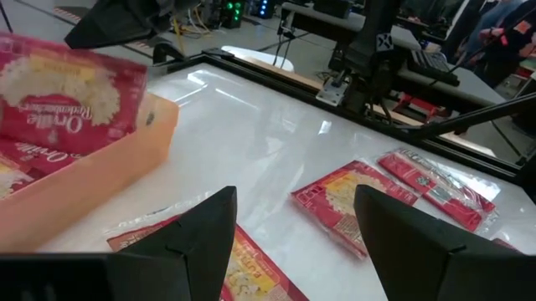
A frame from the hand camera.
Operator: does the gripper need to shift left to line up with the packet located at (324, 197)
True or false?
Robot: false
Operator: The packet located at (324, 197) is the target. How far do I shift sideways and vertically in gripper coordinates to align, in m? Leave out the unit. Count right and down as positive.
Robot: (0.055, 0.108)
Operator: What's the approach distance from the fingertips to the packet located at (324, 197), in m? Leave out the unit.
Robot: 0.196
